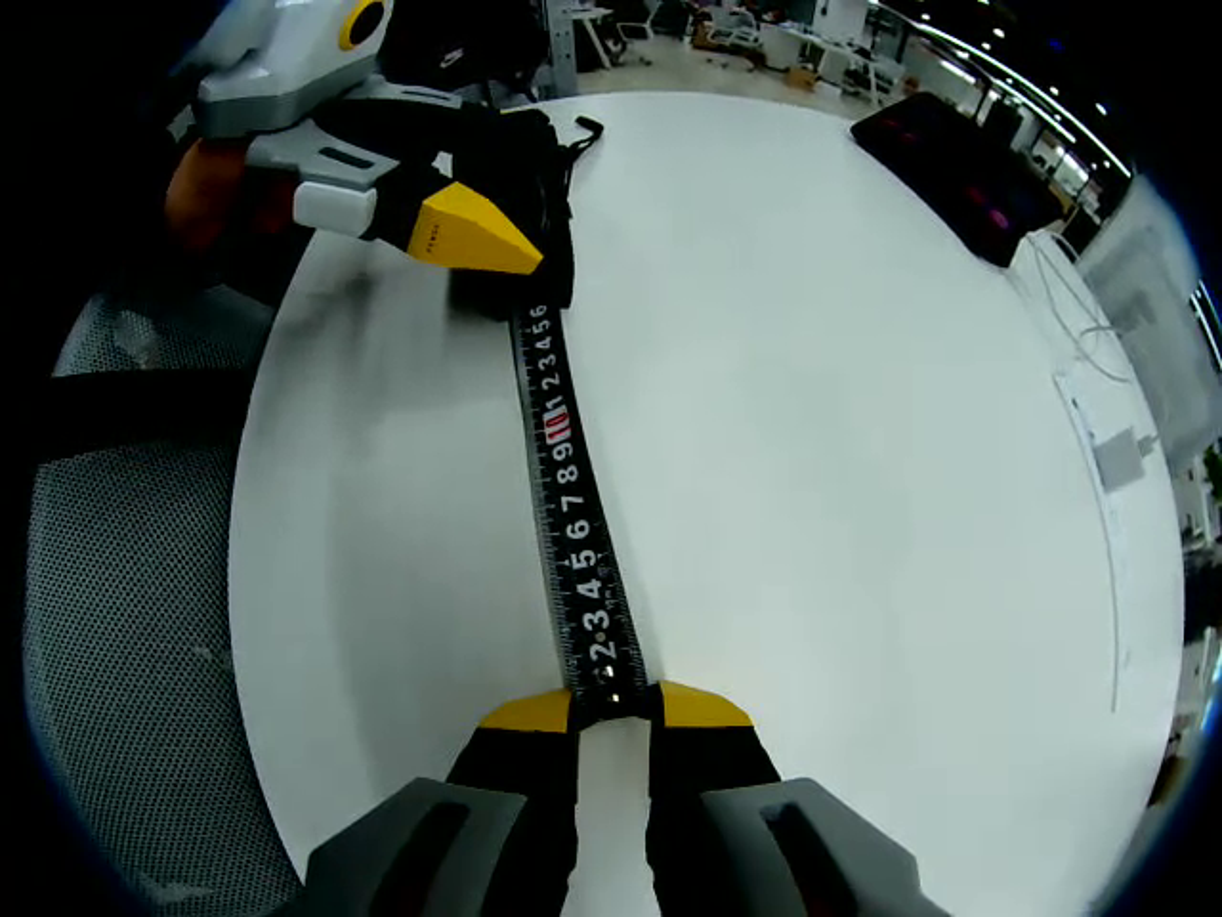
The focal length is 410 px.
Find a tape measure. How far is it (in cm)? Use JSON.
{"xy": [596, 635], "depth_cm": 11.4}
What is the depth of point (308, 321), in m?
0.190
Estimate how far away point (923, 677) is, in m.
0.119
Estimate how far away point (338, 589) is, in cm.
13.7
